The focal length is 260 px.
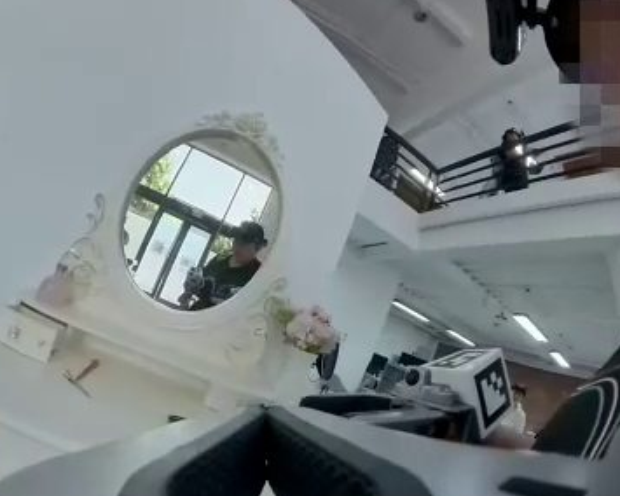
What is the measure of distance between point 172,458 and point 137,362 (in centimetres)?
75.8

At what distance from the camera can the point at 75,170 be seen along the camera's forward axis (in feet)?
1.931

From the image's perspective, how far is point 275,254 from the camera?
0.804 meters

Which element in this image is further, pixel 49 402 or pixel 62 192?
pixel 62 192

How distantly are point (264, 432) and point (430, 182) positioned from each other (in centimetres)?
408.1

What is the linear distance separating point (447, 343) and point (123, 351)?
18.903 feet

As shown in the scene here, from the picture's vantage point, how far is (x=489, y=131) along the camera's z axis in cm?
404.7

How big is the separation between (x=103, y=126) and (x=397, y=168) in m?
3.518

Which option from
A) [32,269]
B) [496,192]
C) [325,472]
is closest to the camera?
[325,472]

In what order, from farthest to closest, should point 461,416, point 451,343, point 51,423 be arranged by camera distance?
point 451,343, point 51,423, point 461,416

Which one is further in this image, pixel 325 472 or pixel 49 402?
pixel 49 402

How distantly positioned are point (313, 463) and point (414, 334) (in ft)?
18.346

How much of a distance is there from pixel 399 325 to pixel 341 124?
4634mm

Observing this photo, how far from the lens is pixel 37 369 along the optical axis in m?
0.317

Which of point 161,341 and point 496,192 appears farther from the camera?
point 496,192

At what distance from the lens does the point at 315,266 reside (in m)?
0.898

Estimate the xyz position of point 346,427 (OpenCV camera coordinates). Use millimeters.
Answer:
(15, 65, 84)

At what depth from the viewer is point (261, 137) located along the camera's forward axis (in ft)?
2.678

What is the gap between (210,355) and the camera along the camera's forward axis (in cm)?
69.6

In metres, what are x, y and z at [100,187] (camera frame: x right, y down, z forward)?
(-0.587, -0.188, 0.605)

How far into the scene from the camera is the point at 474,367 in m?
0.215

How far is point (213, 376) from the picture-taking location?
593mm

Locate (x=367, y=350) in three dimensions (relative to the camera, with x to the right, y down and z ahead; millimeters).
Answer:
(1007, 1703, 4276)
